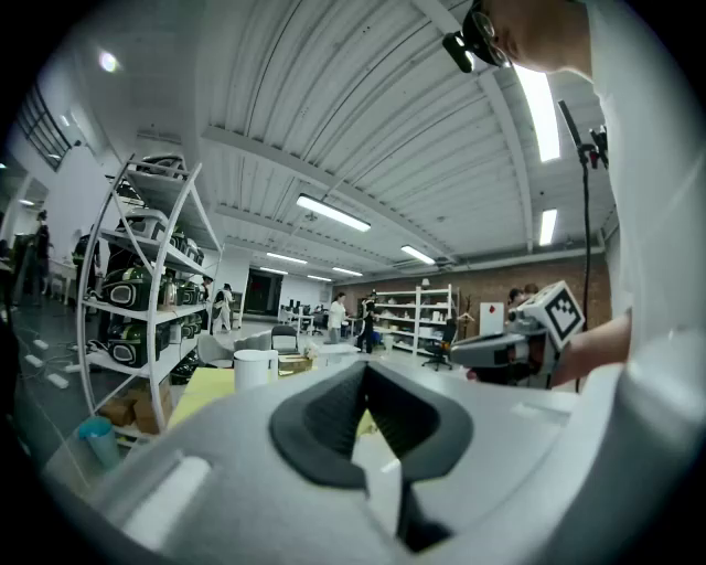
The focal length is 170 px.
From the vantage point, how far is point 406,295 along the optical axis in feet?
16.745

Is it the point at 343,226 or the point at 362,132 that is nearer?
the point at 362,132

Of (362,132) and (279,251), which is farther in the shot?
(279,251)

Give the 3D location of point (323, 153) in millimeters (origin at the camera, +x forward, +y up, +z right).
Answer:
(1623, 1452, -415)

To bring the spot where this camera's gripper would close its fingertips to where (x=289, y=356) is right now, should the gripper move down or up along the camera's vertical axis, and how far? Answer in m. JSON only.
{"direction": "down", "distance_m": 0.467}

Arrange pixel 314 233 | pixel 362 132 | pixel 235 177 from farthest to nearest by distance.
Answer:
pixel 314 233
pixel 235 177
pixel 362 132

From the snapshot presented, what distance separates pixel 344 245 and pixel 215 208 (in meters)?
3.058

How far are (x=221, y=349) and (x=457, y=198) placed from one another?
350.9 cm

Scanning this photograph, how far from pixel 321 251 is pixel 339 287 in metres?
1.627

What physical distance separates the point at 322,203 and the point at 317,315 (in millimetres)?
4156

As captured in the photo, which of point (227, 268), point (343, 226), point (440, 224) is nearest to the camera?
point (440, 224)

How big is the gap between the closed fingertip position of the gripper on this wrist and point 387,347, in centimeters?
525.2

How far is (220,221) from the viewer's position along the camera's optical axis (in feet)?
10.624

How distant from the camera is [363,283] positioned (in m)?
6.067

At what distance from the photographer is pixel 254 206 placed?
2760mm

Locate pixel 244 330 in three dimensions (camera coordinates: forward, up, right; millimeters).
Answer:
(4590, -1626, -3701)

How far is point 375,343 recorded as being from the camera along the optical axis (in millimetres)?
4950

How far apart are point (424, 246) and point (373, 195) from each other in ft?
7.165

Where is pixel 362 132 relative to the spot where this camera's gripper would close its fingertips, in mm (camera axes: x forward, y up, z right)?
(1232, 1524, 17)

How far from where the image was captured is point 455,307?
3932mm

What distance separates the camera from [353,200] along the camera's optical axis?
2.159m

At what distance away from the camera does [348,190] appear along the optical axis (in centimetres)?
208.2

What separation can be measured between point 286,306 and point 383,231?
3958 millimetres

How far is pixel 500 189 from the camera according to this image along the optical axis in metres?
1.689

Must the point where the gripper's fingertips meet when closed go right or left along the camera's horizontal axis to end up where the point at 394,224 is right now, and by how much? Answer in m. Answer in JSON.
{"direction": "right", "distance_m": 0.571}

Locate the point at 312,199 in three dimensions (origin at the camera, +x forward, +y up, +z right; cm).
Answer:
(199.9, 105.5, -61.3)
